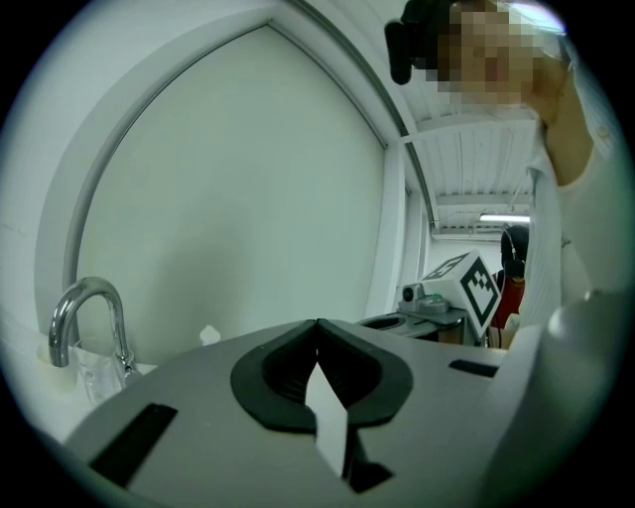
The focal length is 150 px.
(1) Depth-wise, which is further back, the spot at pixel x=364, y=240 or the spot at pixel x=304, y=312?
Solution: the spot at pixel x=364, y=240
(2) Which is further off, the spot at pixel x=280, y=273 or the spot at pixel x=377, y=134?
Solution: the spot at pixel x=377, y=134
(3) how far is it the spot at pixel x=364, y=240 to the spot at pixel x=377, y=134
Solution: 108.7 centimeters
(4) what is distance of the spot at pixel x=361, y=207 to the camera
Solution: 99.0 centimeters
(5) Pick the nearer of the spot at pixel x=361, y=272 and the spot at pixel x=431, y=209.
Solution: the spot at pixel x=361, y=272
